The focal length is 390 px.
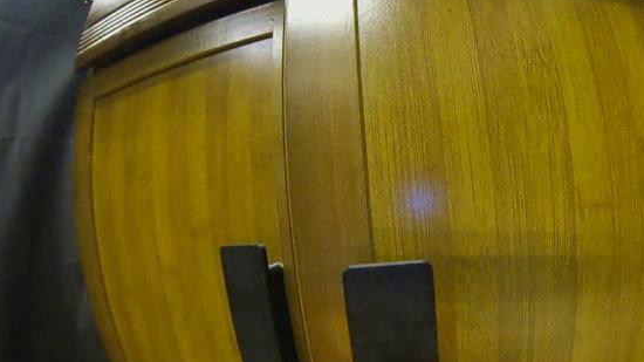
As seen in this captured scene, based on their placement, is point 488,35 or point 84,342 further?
point 84,342

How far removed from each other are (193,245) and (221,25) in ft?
0.640

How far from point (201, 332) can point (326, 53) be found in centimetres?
24.6

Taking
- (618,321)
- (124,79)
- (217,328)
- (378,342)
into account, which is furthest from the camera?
(124,79)

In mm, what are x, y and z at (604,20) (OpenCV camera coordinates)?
(176, -129, 173)

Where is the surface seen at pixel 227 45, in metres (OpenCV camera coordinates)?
(-0.076, -0.119, 0.267)

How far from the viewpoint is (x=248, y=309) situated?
0.217m

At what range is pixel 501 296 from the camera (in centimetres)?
18.3

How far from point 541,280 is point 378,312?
4.68 inches

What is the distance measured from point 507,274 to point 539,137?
3.56 inches

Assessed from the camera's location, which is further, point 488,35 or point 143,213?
point 143,213

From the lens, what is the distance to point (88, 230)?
0.315 metres

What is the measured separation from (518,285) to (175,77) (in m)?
0.302

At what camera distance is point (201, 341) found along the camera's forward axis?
26.7cm

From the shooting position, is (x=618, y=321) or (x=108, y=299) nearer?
(x=618, y=321)

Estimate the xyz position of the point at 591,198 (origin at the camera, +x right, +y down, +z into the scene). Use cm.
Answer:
(15.2, 0.8, 17.2)

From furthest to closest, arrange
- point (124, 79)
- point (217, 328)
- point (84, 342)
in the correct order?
point (84, 342), point (124, 79), point (217, 328)

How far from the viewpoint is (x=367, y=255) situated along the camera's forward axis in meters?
0.189

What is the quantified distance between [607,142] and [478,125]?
0.081 m

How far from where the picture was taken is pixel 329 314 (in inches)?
7.45

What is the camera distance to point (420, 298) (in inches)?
4.70

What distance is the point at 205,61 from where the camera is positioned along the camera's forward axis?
274 millimetres

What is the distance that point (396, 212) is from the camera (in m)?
0.199
